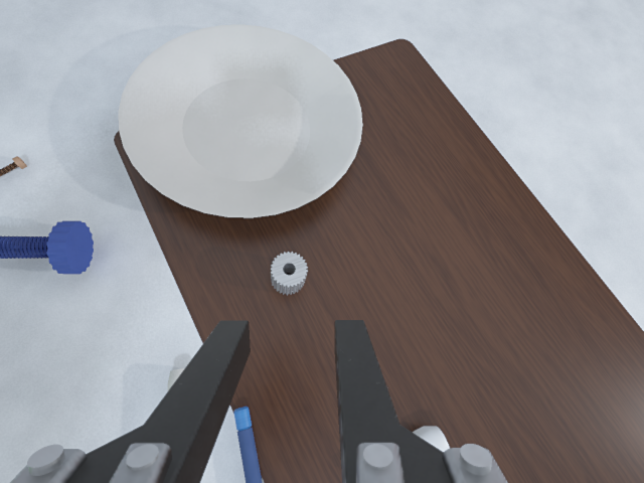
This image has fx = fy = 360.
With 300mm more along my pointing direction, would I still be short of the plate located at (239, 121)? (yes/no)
no
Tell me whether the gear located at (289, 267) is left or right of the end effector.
left
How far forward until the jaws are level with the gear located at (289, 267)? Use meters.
0.098m ahead.
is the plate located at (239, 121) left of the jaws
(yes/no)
yes
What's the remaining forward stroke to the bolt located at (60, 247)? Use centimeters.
About 7.4cm.
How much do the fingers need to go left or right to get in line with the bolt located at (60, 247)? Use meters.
0.123m left, approximately.
